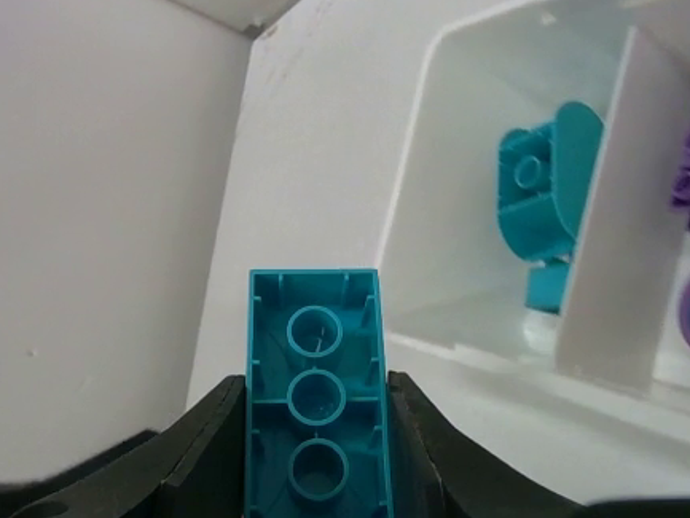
**Question:** Let me know the depth of the spot at [345, 319].
**Answer:** approx. 158mm

**Question:** Does the camera see the spot at [61, 16] at a greater distance than the spot at [679, 115]?
**Answer:** yes

**Question:** Need depth of the spot at [541, 255] from the camera.
**Answer:** approx. 265mm

**Question:** What is the distance between the camera and the spot at [550, 319]?
**Answer:** approx. 308mm

